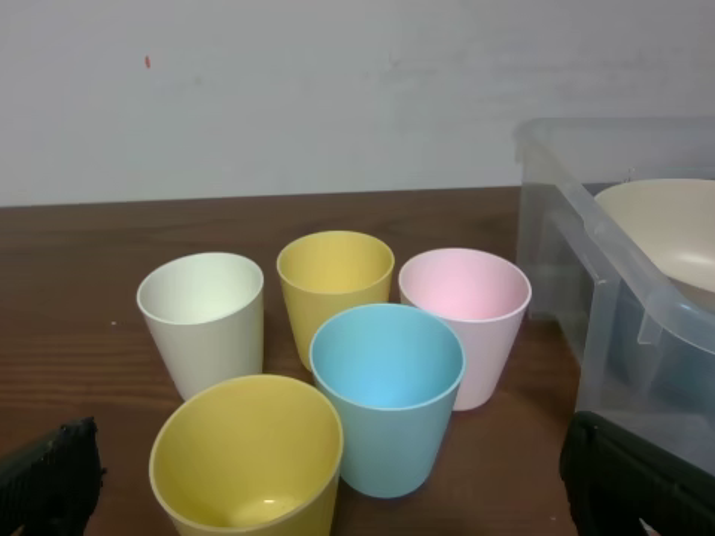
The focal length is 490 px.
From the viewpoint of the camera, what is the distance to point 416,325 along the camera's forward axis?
0.264m

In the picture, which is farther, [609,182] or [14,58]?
[14,58]

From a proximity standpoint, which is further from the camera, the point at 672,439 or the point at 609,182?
the point at 609,182

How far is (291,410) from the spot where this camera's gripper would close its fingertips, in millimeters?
130

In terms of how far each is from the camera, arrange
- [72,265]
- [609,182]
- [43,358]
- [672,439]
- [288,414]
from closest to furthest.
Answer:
[288,414] → [672,439] → [43,358] → [609,182] → [72,265]

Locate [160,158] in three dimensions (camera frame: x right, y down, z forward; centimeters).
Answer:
(-23.3, -12.9, 55.4)

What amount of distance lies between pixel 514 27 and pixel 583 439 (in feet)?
1.727

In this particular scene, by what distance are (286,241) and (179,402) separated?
0.724 ft

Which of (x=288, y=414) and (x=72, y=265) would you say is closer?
(x=288, y=414)

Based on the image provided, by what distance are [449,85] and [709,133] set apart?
0.810ft

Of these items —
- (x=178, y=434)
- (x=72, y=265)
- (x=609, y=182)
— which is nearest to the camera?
(x=178, y=434)

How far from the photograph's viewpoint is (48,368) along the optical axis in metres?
0.337

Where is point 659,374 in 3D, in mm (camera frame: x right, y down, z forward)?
(140, 50, 235)

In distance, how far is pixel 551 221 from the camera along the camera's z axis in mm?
325

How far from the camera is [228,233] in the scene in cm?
51.0

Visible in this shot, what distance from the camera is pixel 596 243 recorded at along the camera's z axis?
0.235m

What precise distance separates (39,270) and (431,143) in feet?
1.444

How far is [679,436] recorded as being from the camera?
25.8cm

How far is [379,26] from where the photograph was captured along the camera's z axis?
19.64 inches

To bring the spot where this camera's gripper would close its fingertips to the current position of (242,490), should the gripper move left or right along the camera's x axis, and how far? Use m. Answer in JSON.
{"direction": "left", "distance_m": 0.049}

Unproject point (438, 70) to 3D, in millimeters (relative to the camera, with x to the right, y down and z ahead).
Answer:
(86, -212, 528)

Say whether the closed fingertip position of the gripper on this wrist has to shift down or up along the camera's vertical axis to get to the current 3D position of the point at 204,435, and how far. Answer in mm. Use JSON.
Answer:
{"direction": "down", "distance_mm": 42}

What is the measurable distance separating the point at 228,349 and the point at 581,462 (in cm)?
22.5

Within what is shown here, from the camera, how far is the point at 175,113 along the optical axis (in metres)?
0.528

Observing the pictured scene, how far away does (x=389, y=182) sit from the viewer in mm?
593

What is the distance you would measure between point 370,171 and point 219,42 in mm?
218

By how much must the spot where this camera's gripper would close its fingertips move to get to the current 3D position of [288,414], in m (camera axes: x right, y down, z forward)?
(-0.024, 0.034, 0.126)
